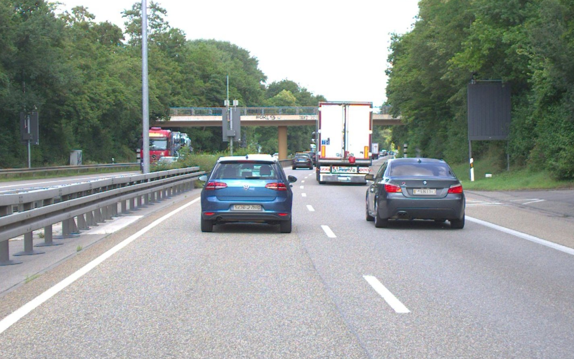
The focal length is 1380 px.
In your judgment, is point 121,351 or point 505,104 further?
point 505,104

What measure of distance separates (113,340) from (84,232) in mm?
14648

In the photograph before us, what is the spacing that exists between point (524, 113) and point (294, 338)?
5782 cm

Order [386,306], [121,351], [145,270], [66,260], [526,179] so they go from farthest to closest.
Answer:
[526,179], [66,260], [145,270], [386,306], [121,351]

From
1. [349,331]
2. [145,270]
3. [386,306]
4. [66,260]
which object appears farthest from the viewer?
[66,260]

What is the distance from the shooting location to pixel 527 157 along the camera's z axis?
218 feet

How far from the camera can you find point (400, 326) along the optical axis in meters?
12.3

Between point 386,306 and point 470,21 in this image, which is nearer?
point 386,306

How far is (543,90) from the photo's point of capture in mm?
62691

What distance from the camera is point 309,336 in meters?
11.5

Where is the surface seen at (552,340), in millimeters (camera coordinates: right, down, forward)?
(2219, 1338, 11552)

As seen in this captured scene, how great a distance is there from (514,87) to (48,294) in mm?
55450

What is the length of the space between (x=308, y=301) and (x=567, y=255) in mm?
8071

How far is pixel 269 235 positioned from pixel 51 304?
11.4 meters

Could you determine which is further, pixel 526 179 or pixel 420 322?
pixel 526 179

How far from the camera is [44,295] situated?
1445 cm

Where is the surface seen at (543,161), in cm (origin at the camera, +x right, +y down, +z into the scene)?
(1071, -74, 5776)

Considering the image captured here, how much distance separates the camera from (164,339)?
440 inches

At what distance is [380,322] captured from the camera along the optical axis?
12.6m

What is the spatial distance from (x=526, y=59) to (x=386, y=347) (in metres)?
51.2

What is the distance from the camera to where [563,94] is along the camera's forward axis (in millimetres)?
55193

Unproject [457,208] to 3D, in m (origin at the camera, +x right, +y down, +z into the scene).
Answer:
(3.28, 0.55, 26.65)

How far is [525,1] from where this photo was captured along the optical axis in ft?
200
